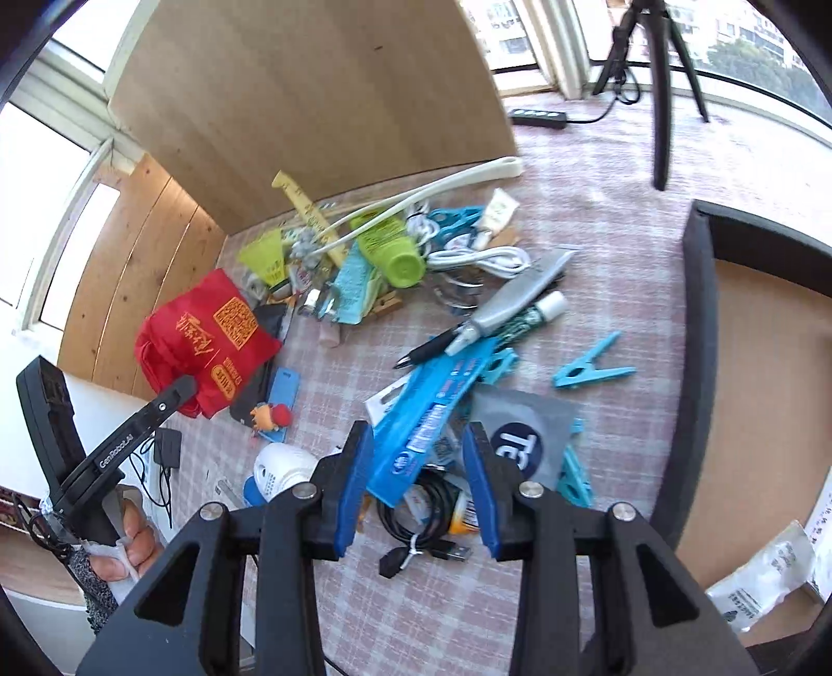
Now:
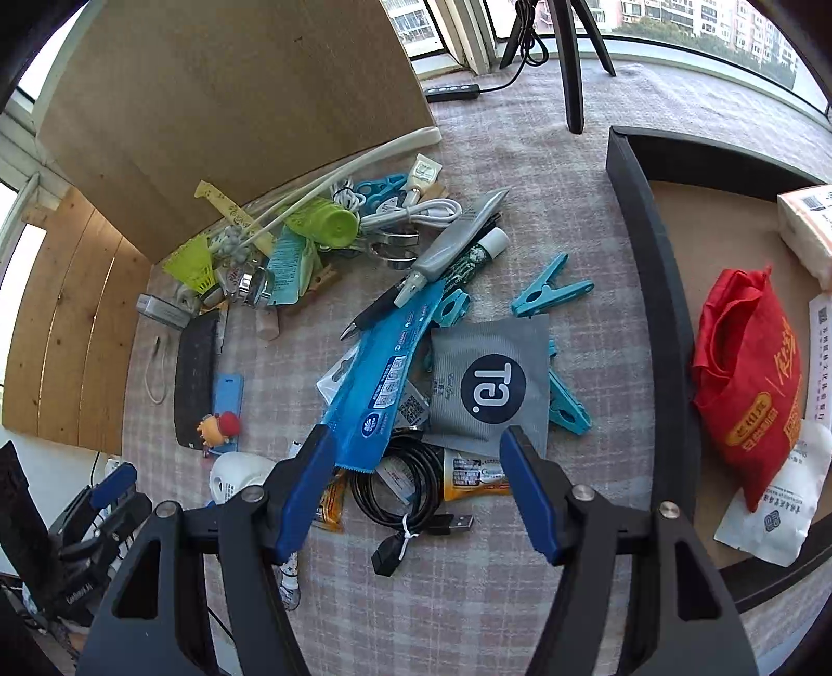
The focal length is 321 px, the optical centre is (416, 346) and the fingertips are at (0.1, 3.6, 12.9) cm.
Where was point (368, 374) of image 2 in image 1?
[410, 411]
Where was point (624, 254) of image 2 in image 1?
[675, 341]
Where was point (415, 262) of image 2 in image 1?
[472, 313]
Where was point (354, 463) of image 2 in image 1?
[381, 493]
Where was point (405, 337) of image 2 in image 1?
[449, 385]
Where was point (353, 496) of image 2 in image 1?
[377, 509]
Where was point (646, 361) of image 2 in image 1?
[663, 455]
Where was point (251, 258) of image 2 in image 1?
[321, 265]
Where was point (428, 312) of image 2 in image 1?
[476, 367]
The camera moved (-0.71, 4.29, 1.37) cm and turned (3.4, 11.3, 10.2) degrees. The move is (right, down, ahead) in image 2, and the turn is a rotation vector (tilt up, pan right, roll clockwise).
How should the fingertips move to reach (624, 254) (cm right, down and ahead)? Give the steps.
Same point in image 1: (675, 341)
Lens distortion: too large to triangulate
Depth ~ 17.8 cm
Right of the camera ~ 14.1 cm
Down from the camera ~ -6.3 cm
From the fingertips = (right, down, depth) - fingertips = (14.1, -6.3, 17.8) - (0.1, 3.6, 12.9) = (14.0, -9.9, 4.9) cm
Between the fingers? no
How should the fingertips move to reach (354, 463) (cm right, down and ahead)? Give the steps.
Same point in image 1: (381, 493)
Lens distortion: too large to triangulate
Depth ~ 14.4 cm
Right of the camera ~ -3.0 cm
Down from the camera ~ 5.6 cm
From the fingertips = (right, down, depth) - fingertips = (-3.0, 5.6, 14.4) - (0.1, 3.6, 12.9) = (-3.1, 2.0, 1.5) cm
Between the fingers? no
